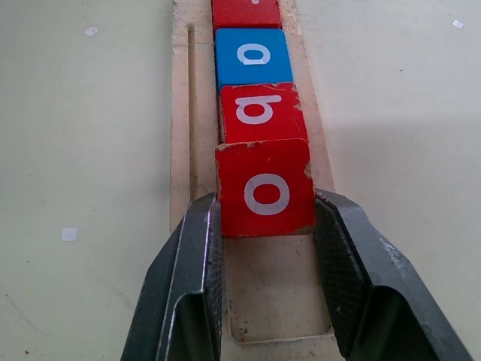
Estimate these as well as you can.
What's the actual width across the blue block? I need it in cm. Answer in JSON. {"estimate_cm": 3.0}
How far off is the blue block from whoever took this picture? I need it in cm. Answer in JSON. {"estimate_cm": 12.1}
